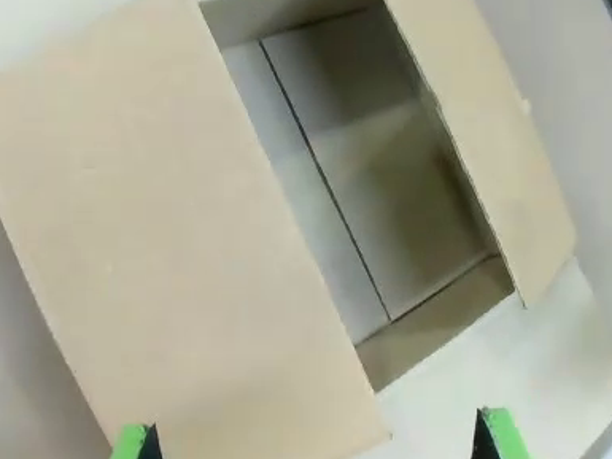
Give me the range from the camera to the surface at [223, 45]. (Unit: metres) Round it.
0.41 m
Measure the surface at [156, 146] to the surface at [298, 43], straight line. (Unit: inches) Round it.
9 in
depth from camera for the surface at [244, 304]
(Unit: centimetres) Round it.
25 cm
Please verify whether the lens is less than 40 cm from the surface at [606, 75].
no
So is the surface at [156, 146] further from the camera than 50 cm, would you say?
no
